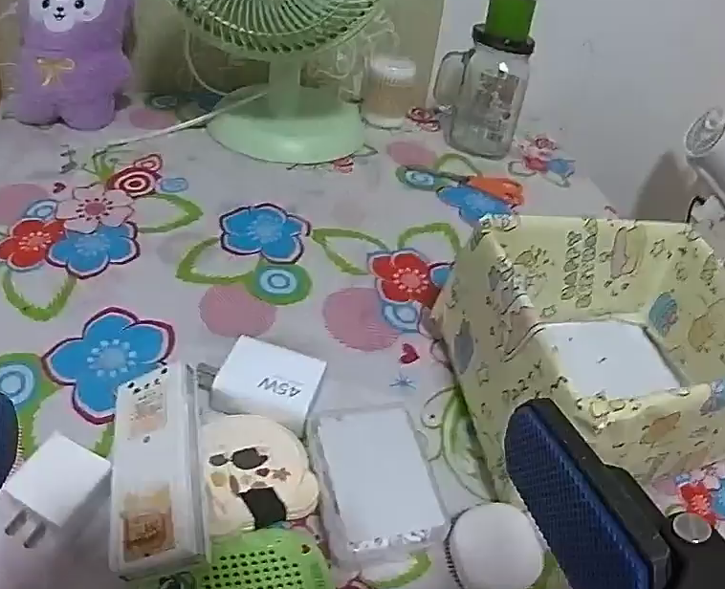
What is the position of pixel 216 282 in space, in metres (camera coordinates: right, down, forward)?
(-0.106, -0.008, 0.419)

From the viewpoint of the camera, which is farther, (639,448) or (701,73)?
(701,73)

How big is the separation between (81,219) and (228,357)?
19.5 centimetres

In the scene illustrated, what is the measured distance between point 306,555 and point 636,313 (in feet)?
1.05

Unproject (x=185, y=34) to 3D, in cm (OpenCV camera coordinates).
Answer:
(-20.5, -30.8, 62.7)

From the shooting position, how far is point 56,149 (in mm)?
522

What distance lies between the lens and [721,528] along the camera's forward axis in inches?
12.46

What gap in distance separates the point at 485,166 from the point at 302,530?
0.46 metres

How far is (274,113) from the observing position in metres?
0.60

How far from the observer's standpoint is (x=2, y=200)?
443 millimetres

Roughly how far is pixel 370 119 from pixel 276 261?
0.975ft

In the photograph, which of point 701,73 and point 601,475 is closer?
point 601,475

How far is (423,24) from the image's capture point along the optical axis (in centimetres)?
68.1

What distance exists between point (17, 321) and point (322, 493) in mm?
234

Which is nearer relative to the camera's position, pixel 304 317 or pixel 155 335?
pixel 155 335

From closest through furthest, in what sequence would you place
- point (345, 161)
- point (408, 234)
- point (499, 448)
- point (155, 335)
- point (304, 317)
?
1. point (499, 448)
2. point (155, 335)
3. point (304, 317)
4. point (408, 234)
5. point (345, 161)

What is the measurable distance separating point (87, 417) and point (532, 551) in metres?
0.26

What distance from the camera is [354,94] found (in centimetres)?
71.8

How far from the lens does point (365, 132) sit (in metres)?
0.65

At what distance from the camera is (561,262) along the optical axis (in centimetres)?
38.6

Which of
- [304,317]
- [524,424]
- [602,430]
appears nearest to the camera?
[524,424]

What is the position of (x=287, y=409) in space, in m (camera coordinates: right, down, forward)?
(-0.040, 0.063, 0.316)

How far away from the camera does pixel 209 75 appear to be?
66.5 cm
